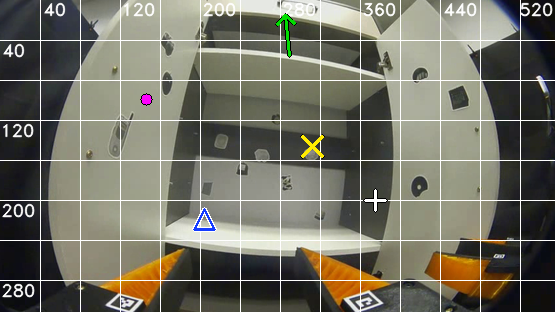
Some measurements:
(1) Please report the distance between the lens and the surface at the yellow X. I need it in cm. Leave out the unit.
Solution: 69.1
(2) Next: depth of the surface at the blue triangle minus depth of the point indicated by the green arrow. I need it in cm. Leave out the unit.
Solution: 13.5
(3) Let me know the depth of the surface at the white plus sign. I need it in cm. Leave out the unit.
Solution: 48.7
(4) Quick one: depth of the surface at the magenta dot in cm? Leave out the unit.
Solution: 22.2
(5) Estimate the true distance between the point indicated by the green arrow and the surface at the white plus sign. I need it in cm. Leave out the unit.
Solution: 58.3
